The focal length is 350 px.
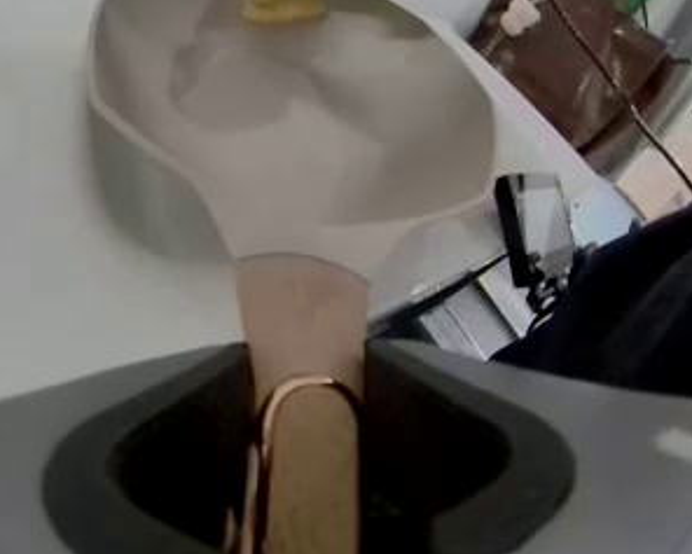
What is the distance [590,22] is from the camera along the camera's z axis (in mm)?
480

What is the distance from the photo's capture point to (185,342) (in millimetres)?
161

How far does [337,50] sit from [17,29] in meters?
0.301

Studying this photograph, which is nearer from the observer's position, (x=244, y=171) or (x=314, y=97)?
(x=244, y=171)

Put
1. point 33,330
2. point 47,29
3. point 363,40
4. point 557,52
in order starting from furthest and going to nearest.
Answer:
point 557,52
point 363,40
point 47,29
point 33,330

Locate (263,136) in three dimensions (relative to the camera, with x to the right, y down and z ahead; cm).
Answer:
(-6.7, -11.3, 26.6)

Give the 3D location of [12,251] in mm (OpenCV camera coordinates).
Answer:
(-154, -2, 125)

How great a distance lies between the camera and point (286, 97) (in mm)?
289

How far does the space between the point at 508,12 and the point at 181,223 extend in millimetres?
699

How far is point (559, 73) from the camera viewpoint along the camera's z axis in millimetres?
550

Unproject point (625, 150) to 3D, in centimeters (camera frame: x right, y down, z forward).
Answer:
(62.1, -23.4, 65.2)

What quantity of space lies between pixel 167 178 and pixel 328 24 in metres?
0.239

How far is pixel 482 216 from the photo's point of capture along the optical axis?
31.7cm

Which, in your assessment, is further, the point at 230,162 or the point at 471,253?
the point at 471,253

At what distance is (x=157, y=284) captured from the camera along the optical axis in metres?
0.166

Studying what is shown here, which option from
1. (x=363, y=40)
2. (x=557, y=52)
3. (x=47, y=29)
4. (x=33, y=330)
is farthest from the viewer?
(x=557, y=52)

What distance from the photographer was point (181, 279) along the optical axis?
17.4 centimetres

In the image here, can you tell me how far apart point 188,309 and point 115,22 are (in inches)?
7.91

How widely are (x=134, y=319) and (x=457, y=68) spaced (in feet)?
1.031

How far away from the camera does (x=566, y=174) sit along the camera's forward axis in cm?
43.9

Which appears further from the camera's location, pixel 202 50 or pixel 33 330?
pixel 202 50

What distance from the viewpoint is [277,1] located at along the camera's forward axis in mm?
254

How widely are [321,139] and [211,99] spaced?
102 millimetres
